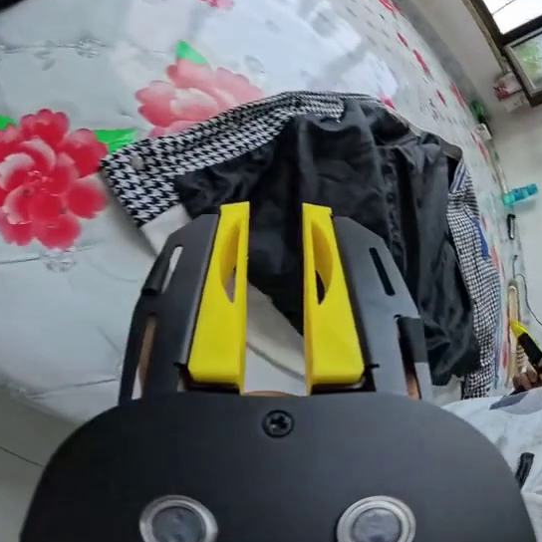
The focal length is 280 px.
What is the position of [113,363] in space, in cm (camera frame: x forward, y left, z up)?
(20.5, 12.5, -7.9)

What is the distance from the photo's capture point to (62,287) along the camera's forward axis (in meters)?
0.188

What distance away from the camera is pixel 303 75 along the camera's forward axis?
0.390m

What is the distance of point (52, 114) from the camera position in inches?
7.23

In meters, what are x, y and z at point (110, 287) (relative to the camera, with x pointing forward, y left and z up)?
(0.211, 0.130, -0.018)

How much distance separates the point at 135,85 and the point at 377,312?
12.09 inches

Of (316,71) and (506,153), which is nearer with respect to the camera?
(316,71)

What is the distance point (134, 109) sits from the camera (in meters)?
0.230

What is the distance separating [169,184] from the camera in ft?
0.790

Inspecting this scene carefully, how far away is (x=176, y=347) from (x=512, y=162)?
2.405 m

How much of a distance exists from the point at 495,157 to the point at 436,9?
115.3cm

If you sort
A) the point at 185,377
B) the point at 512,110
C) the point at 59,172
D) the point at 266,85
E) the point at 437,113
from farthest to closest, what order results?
the point at 512,110 → the point at 437,113 → the point at 266,85 → the point at 59,172 → the point at 185,377

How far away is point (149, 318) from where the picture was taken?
7.8 cm

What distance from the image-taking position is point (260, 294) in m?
0.288

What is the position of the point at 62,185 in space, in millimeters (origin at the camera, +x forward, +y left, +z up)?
(192, 178, 61)

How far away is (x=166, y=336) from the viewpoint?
7.4cm

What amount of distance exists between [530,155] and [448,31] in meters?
1.068

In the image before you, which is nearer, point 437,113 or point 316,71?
point 316,71

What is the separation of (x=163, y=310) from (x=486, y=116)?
257.4 centimetres

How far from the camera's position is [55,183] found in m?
0.188

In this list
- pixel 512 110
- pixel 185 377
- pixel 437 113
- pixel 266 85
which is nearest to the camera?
pixel 185 377

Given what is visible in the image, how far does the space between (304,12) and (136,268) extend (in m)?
0.620
